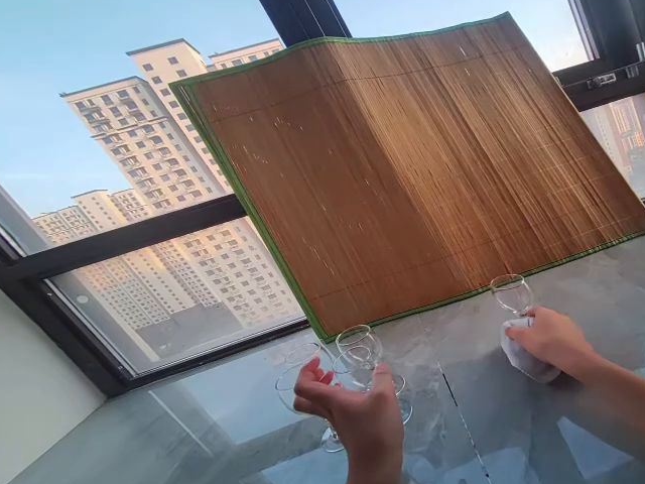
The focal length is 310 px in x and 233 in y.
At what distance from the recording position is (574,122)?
590 mm

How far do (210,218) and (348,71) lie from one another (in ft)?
1.87

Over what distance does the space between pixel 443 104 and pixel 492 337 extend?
67.1 cm

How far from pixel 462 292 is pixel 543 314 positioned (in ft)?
0.94

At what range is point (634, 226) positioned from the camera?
56.2 centimetres

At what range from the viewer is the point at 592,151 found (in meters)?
0.58

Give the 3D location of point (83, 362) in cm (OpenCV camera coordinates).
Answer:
(-56.9, 39.9, 104.3)

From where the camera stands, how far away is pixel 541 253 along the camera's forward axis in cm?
61.1

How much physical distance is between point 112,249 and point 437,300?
2.675 ft

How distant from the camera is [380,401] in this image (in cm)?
31.3

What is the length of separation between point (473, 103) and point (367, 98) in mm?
255

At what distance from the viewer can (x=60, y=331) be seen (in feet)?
3.39

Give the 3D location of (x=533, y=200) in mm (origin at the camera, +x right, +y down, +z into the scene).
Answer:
(478, -122, 612)

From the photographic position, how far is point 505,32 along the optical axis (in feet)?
2.10

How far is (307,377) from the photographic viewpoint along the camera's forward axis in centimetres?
37.7

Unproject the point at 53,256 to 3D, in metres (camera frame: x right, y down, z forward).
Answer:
(-0.612, 0.038, 0.978)

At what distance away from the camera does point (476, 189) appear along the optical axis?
0.64 meters

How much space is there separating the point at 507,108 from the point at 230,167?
0.67 metres
